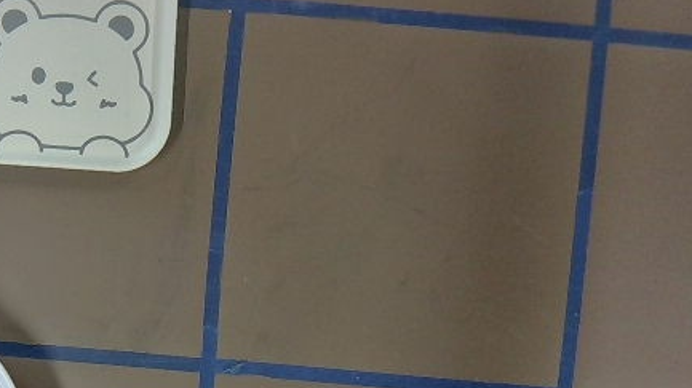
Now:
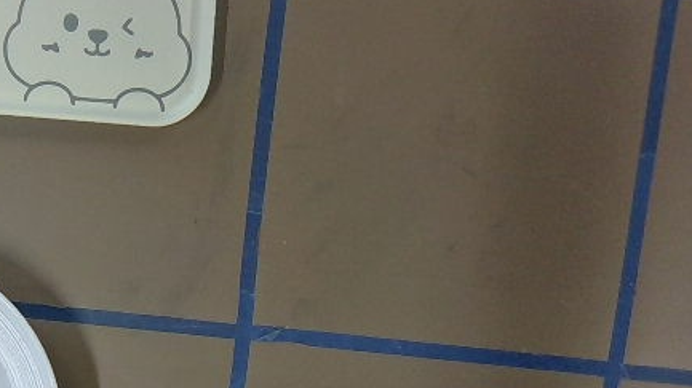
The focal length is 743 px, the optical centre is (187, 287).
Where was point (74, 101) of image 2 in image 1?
[42, 148]
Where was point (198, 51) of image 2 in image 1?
[159, 101]
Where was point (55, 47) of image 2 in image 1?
[23, 98]
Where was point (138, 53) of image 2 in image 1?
[102, 103]
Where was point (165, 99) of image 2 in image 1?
[129, 146]
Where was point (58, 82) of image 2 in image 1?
[27, 131]
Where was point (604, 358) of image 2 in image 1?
[554, 385]
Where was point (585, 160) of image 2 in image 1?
[526, 197]
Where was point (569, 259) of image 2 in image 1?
[515, 291]
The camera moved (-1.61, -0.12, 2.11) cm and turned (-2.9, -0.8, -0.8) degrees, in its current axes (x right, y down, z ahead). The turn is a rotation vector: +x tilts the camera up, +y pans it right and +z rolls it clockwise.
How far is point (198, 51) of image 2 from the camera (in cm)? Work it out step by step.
In image 1: (159, 101)
Lens distortion: small
With the camera's turn undone = (159, 101) rotated by (2.9, 0.8, 0.8) degrees = (172, 60)
Disparity in x = 172 - 198 = -26 px
Pixels from centre = 172 - 187 = -15 px
Depth = (focal length × move right - pixels from centre × move ahead) / disparity = (743 × (-1.61) - (-15) × 2.11) / (-26) = (-1196.23 - (-31.65)) / (-26) = -1164.58 / (-26) = 44.8 cm
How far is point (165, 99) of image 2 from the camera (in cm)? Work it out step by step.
In image 1: (129, 146)
Lens distortion: small
With the camera's turn undone = (129, 146) rotated by (2.9, 0.8, 0.8) degrees = (141, 106)
Disparity in x = 141 - 165 = -24 px
Pixels from centre = 141 - 187 = -46 px
Depth = (focal length × move right - pixels from centre × move ahead) / disparity = (743 × (-1.61) - (-46) × 2.11) / (-24) = (-1196.23 - (-97.06)) / (-24) = -1099.17 / (-24) = 45.8 cm
